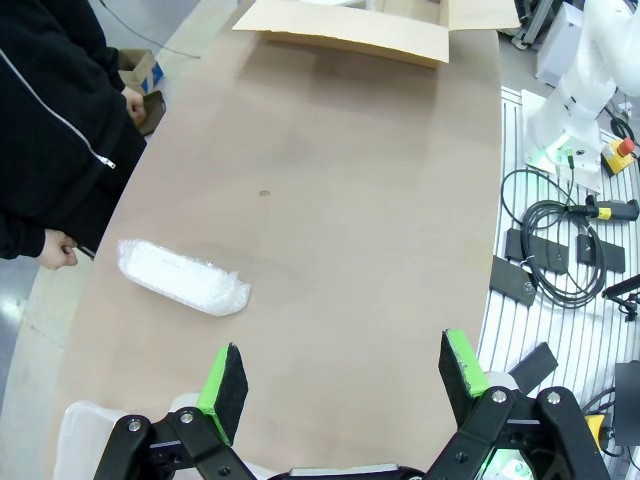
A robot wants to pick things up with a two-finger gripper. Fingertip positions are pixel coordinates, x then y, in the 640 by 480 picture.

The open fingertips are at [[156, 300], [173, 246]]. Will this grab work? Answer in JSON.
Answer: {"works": true}

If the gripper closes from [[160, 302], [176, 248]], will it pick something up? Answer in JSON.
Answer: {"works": true}

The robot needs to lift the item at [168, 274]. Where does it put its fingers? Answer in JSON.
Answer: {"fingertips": [[164, 304], [183, 250]]}

